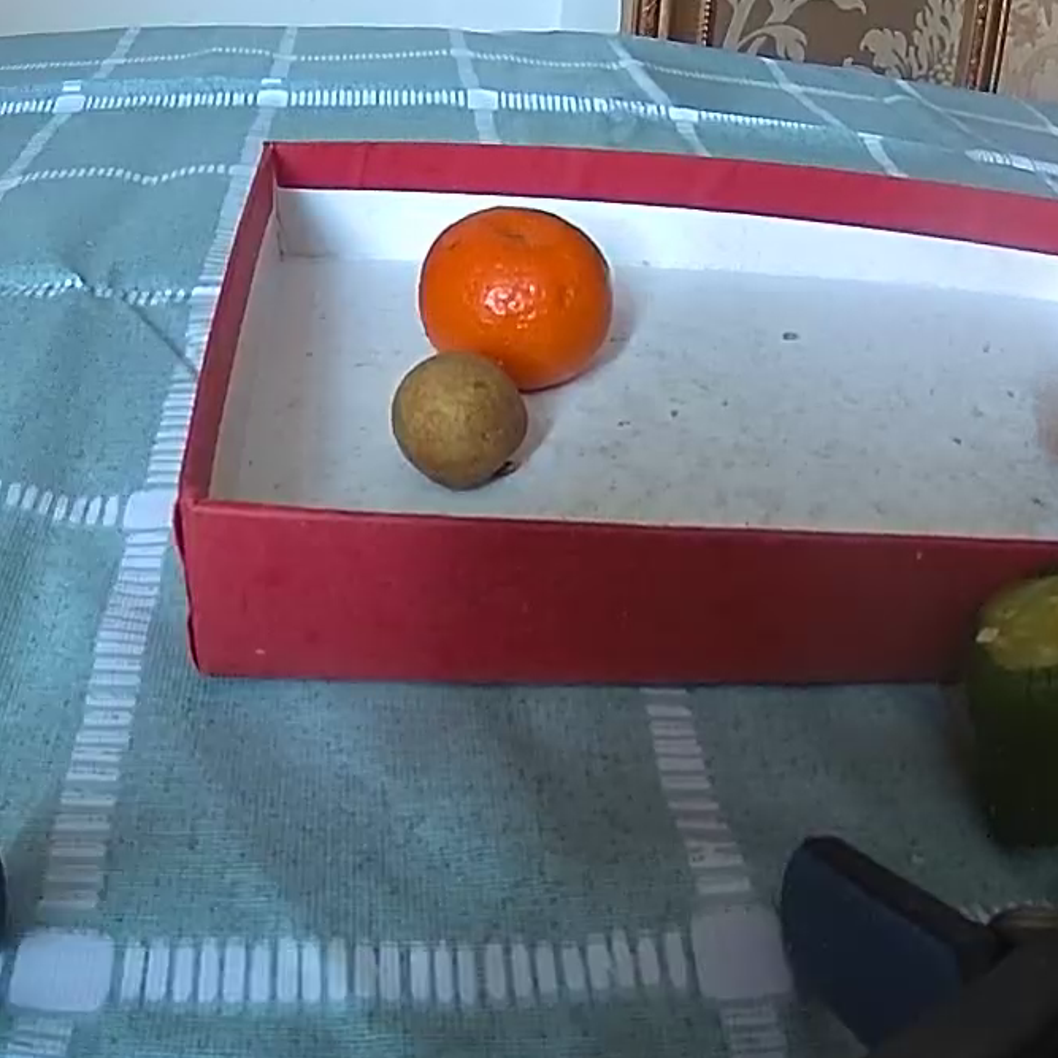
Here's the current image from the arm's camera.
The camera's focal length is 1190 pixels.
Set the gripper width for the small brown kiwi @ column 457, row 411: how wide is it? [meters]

0.025 meters

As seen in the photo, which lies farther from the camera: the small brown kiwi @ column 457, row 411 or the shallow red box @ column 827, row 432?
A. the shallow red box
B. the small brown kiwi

A. the shallow red box

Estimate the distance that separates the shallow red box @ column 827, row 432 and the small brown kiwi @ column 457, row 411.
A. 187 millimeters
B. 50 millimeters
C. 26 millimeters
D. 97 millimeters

D. 97 millimeters

